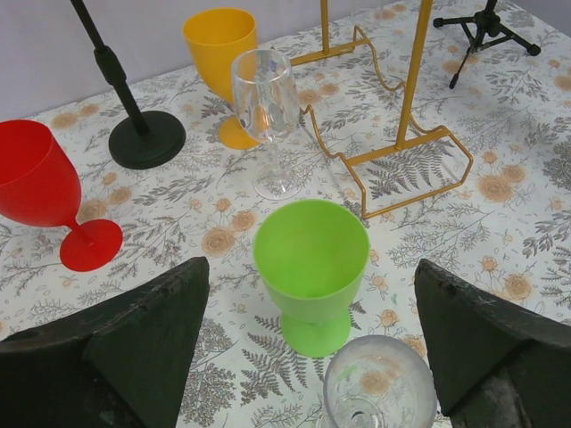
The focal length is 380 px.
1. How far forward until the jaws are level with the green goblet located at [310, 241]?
11.5 cm
